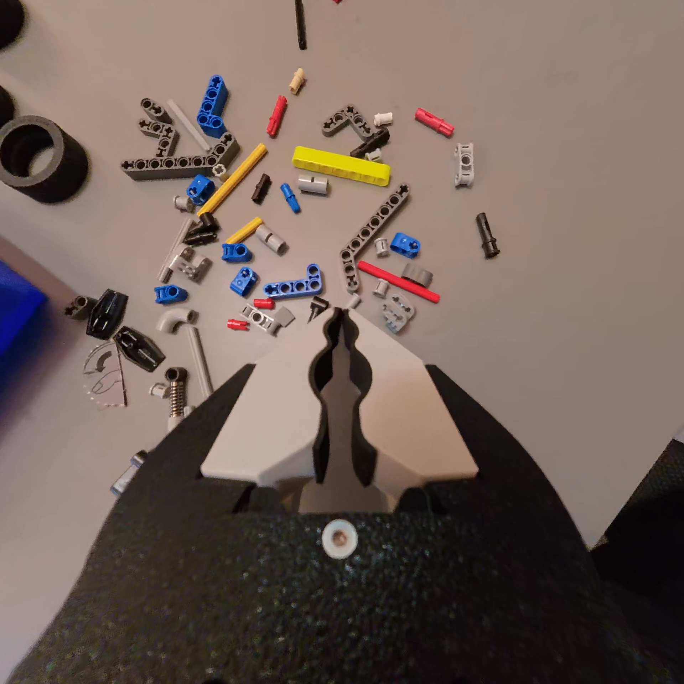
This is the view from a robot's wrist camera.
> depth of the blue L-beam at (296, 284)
15.4 centimeters.
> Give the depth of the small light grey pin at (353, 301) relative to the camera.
15.6 centimeters.
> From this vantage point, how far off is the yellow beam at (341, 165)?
15.7 centimeters.
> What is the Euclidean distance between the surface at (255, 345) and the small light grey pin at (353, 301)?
5.9 centimeters.
